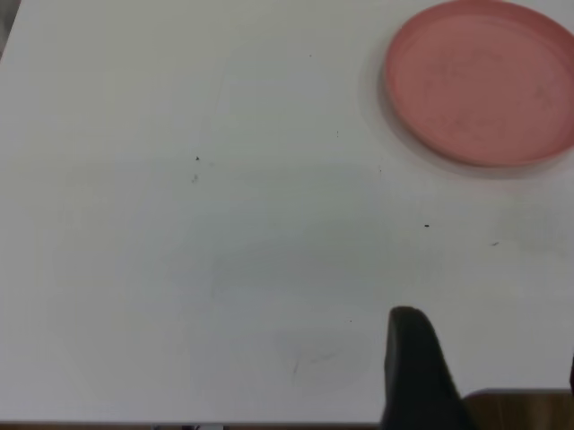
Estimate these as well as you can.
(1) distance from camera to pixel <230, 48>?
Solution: Around 21.4 inches.
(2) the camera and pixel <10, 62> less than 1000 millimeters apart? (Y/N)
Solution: Y
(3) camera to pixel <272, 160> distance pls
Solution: That's 19.2 inches.
